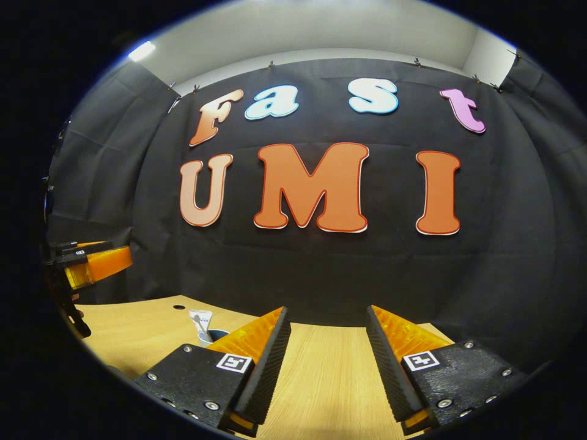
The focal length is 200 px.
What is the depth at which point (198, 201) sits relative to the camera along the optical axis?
836mm

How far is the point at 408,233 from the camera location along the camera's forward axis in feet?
1.843

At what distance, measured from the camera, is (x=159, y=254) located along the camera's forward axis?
76.3 cm

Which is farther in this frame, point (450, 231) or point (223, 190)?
point (223, 190)

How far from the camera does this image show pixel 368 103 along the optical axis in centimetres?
61.6

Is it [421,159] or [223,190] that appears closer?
[421,159]

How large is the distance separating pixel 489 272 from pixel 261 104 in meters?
1.217

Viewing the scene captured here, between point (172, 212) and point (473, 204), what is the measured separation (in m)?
1.247

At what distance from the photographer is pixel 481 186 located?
47.6 cm

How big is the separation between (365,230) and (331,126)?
441 millimetres

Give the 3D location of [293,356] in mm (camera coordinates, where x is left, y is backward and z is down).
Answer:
(14, -438, 426)

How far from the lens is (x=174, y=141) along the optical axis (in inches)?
36.40

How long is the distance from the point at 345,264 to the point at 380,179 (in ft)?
1.099

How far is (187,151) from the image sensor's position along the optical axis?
0.888m

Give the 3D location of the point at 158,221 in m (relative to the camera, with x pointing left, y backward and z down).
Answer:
(0.643, -0.798, -0.011)

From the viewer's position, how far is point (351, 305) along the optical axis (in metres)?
0.607

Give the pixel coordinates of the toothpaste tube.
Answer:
(202, 322)
